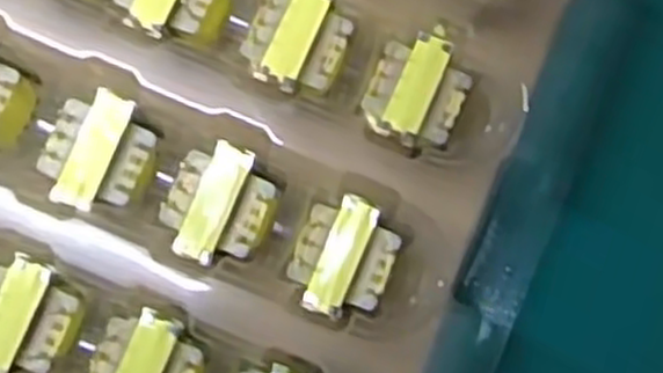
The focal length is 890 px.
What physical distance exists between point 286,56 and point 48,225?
0.153ft

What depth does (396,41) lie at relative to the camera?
155 millimetres

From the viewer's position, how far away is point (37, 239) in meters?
0.14

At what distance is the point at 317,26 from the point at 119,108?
0.117 feet

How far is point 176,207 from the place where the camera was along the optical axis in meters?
0.15

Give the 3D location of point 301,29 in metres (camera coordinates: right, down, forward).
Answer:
(-0.005, -0.027, 0.153)

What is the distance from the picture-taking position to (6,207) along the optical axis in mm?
146

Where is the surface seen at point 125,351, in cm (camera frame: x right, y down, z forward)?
(-3.3, 2.6, 14.7)

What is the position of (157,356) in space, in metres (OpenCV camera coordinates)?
(-0.028, 0.027, 0.146)

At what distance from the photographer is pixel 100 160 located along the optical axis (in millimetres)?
152

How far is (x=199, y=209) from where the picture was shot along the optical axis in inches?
5.93

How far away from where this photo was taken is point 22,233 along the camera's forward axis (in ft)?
0.48

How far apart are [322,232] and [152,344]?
0.107ft

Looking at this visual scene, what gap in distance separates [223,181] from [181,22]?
0.095ft

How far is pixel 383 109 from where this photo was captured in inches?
5.97

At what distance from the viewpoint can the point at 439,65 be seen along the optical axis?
152 mm

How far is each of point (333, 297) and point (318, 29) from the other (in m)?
0.05
